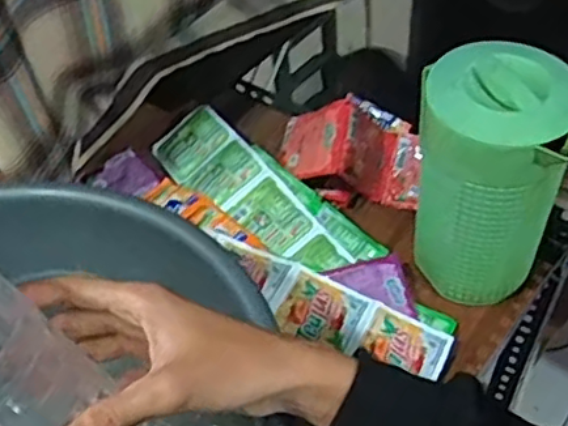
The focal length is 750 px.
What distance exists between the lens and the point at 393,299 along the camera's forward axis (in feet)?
2.010

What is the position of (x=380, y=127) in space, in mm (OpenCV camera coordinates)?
(92, -82, 720)

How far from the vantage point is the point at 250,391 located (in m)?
0.347

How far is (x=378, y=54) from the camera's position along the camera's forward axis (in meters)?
1.260

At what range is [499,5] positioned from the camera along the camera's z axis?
129.1 centimetres

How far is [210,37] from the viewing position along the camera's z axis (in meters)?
0.810

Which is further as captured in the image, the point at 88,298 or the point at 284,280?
the point at 284,280

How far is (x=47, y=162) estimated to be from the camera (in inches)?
24.73

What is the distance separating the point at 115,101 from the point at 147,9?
0.364ft

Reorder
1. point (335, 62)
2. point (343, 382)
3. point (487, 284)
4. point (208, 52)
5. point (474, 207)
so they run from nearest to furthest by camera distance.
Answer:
1. point (343, 382)
2. point (474, 207)
3. point (487, 284)
4. point (208, 52)
5. point (335, 62)

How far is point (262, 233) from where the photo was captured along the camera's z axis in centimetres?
66.3

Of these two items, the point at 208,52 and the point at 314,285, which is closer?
the point at 314,285

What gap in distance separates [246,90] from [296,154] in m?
0.162

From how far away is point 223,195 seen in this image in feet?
2.235

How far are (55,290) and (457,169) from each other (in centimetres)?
28.2

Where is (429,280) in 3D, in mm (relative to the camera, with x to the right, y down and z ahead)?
(126, 58, 638)

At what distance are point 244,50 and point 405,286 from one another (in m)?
0.335

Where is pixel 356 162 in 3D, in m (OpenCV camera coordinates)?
(0.065, -0.045, 0.674)

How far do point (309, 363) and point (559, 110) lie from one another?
0.831ft

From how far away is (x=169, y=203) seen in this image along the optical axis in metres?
0.699

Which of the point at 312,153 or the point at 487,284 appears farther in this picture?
the point at 312,153

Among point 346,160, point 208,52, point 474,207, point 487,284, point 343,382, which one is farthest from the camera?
point 208,52

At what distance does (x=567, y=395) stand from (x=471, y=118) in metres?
1.347
